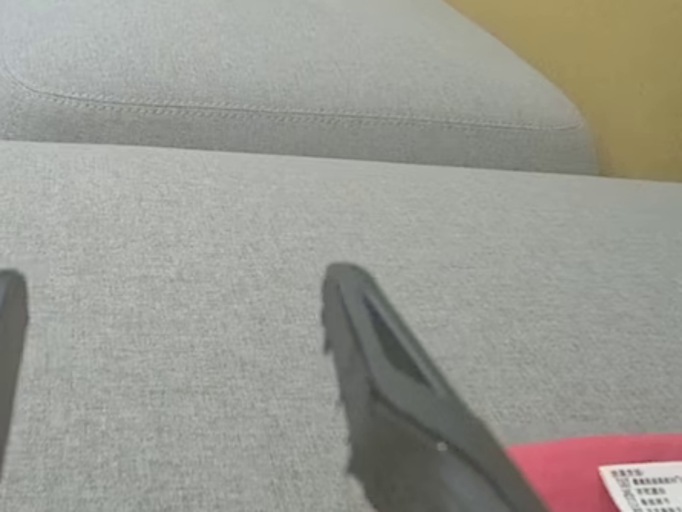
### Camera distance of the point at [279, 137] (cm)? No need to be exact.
60 centimetres

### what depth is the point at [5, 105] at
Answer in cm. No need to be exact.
54 centimetres

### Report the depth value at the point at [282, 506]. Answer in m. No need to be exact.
0.22 metres

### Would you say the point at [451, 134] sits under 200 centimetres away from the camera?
yes

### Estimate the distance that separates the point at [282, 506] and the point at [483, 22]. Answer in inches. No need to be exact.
34 inches

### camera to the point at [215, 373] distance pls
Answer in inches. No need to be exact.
10 inches

